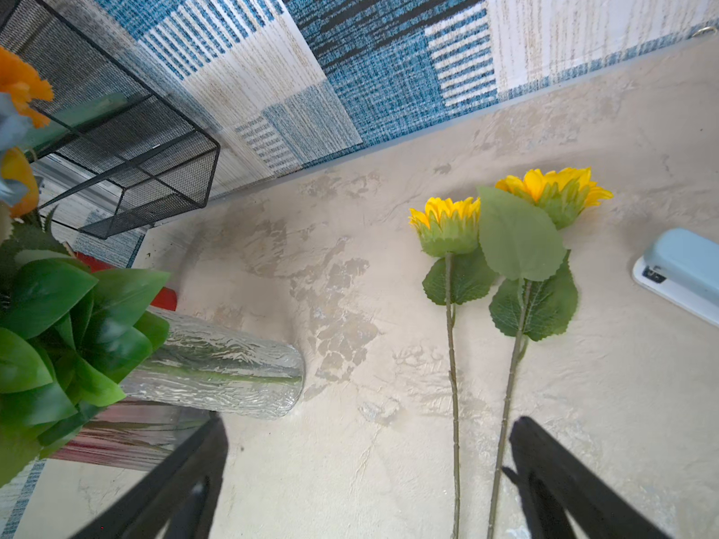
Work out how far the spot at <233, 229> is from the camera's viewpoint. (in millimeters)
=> 580
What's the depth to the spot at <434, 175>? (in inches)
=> 15.6
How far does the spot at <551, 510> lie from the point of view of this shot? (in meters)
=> 0.080
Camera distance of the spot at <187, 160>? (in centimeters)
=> 57.7
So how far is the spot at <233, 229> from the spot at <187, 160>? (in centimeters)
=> 14.7
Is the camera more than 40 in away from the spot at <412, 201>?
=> No.
